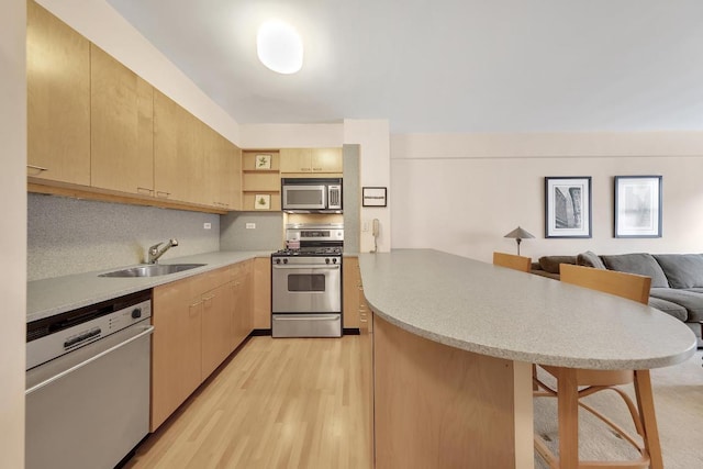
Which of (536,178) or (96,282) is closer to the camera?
(96,282)

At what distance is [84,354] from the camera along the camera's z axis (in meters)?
1.06

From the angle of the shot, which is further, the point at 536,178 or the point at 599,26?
the point at 536,178

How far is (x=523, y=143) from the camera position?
3656 mm

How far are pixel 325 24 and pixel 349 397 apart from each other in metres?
2.59

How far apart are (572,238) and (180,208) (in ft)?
16.4

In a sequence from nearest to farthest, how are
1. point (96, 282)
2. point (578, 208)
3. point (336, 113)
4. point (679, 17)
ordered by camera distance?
point (96, 282) < point (679, 17) < point (336, 113) < point (578, 208)

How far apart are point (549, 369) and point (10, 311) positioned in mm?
1837

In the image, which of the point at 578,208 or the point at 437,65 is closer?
the point at 437,65

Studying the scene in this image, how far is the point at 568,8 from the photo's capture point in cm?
158

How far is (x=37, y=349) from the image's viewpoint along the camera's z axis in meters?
0.91

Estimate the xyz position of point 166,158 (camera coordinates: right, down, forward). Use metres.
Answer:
(-1.43, -0.58, 1.97)

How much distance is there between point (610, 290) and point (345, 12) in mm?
2094

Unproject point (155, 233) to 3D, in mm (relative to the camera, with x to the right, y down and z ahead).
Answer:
(-1747, -10, 2271)

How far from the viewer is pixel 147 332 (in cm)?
138

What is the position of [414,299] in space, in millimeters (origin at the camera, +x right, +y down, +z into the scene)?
(236, 242, 951)

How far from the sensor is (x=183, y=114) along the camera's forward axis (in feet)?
7.18

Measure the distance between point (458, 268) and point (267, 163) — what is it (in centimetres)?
272

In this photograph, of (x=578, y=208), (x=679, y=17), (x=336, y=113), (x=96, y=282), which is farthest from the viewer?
(x=578, y=208)

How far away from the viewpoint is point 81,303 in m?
1.06

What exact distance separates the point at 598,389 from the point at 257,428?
186 cm

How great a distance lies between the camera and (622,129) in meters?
3.52

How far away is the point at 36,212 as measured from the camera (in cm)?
141
